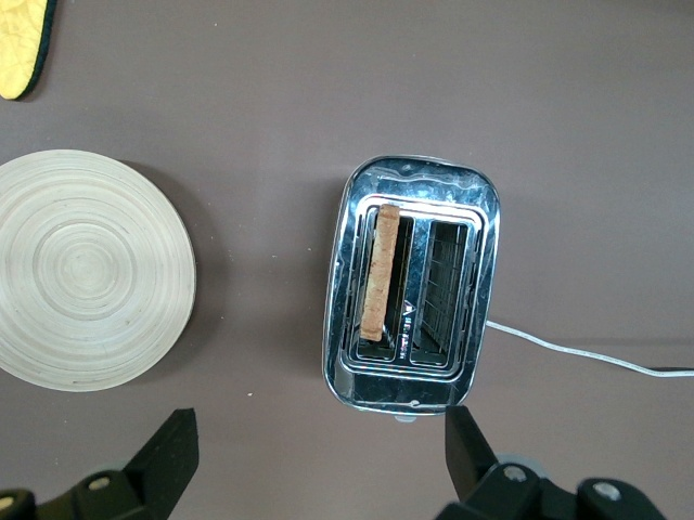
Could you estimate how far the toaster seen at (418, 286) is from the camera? 397 mm.
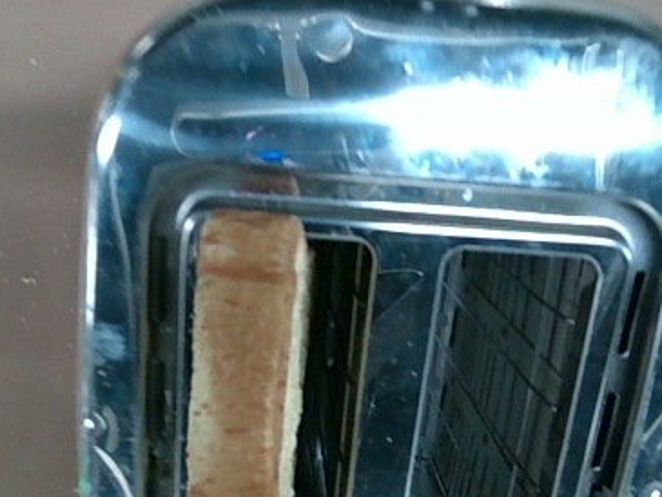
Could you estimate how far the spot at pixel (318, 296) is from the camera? 208 mm.
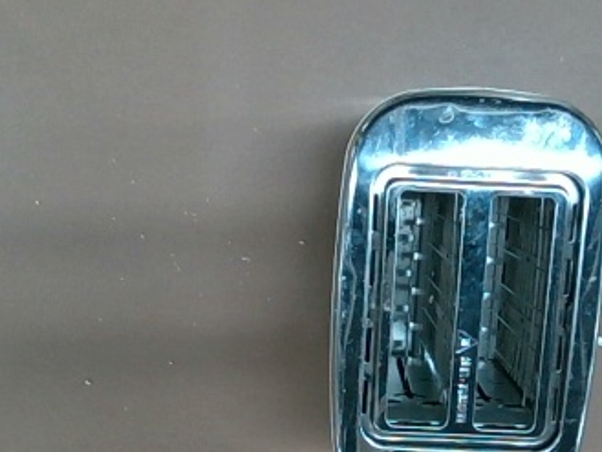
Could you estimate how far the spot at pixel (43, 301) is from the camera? 601 mm.
